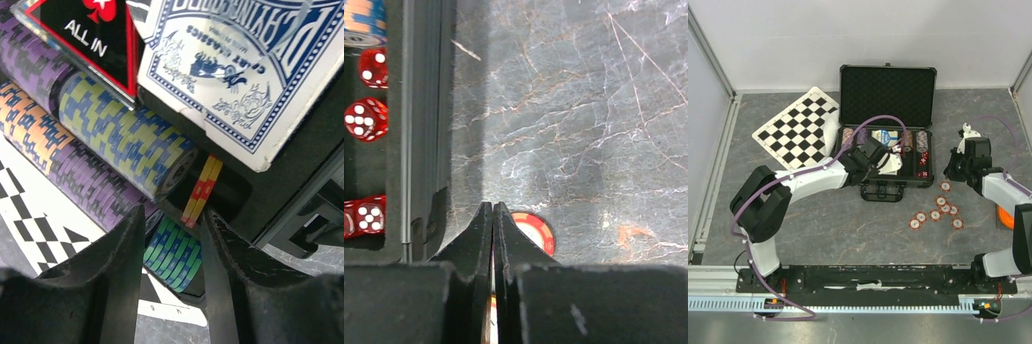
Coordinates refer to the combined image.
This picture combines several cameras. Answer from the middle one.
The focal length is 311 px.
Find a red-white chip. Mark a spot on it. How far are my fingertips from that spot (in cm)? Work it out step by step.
Where the fingertips would meet: at (493, 208), depth: about 15.0 cm
Red-white chip: at (537, 231), depth: about 18.8 cm
Forward = object depth - fingertip depth = 18.8 - 15.0 = 3.8 cm
Right of the fingertips: about 2.6 cm
Down from the fingertips: about 1.8 cm
Straight-line distance = sqrt(forward^2 + right^2 + down^2) = sqrt(3.8^2 + 2.6^2 + 1.8^2) = 4.9 cm
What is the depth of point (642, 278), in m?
0.033
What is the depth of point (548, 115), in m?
0.178
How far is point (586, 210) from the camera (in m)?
0.181
